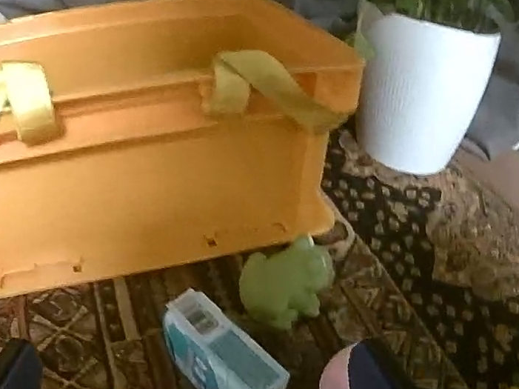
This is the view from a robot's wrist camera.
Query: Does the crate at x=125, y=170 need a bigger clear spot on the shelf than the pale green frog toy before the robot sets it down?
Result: Yes.
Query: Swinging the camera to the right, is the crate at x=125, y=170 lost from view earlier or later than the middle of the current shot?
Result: Earlier.
